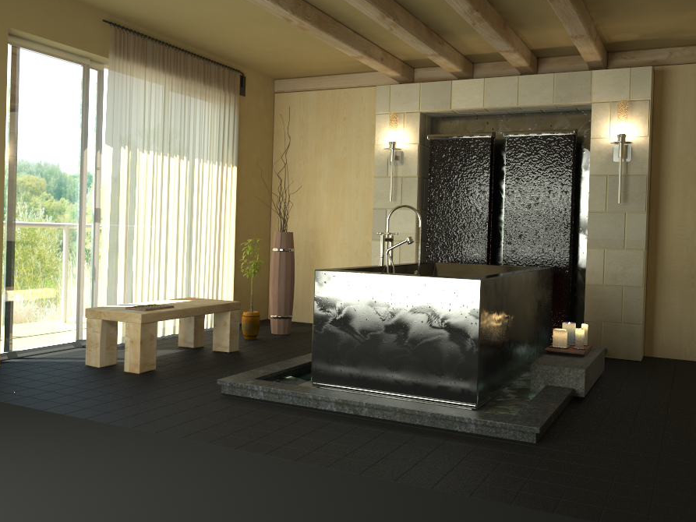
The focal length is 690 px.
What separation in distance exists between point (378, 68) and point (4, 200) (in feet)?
10.9

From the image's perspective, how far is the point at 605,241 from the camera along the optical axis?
5778 millimetres

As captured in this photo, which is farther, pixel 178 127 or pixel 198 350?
pixel 178 127

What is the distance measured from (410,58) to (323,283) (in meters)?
3.13

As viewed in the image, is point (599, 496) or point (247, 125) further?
point (247, 125)

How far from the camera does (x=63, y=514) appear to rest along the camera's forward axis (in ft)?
7.83

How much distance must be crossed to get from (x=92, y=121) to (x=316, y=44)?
203 cm

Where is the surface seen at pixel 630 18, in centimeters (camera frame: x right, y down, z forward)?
(212, -182, 509)

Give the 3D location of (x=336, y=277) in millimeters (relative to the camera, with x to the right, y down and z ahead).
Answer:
(-71, 102, 4240)

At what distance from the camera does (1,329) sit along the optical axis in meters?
4.98

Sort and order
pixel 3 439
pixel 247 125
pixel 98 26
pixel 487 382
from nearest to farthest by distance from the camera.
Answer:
pixel 3 439
pixel 487 382
pixel 98 26
pixel 247 125

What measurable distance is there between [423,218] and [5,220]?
11.9 feet

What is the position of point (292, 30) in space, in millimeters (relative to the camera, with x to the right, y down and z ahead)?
(-462, -1924, 5730)

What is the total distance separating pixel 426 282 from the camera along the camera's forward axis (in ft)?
13.0

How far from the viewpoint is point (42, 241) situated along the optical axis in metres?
5.24

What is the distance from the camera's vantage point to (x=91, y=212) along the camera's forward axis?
568cm

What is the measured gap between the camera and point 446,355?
12.9 ft

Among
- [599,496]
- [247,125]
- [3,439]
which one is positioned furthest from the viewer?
[247,125]

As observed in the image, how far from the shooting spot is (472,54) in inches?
247

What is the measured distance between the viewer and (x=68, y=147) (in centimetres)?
541

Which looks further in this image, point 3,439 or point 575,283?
point 575,283

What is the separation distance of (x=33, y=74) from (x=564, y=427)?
14.3 feet

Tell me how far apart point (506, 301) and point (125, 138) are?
11.0 feet
